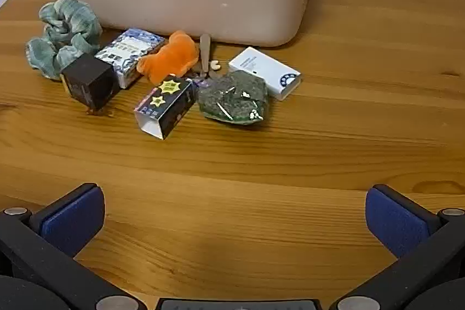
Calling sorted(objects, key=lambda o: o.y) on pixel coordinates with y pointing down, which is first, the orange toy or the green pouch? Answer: the orange toy
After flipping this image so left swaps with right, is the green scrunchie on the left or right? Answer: right
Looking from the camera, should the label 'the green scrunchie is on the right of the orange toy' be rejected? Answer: yes
